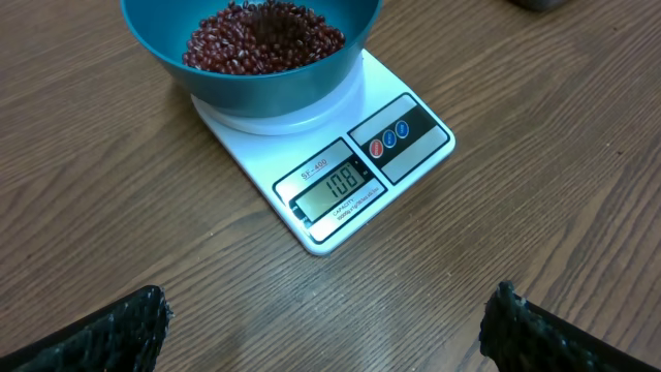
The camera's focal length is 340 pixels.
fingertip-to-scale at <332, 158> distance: 16.8cm
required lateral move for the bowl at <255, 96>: left
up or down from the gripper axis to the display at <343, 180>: down
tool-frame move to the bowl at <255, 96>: left: 4.5cm / up: 3.3cm / forward: 13.2cm
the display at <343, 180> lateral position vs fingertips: right: 0.9cm
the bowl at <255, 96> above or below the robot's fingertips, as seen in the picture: above
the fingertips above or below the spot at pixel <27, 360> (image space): above
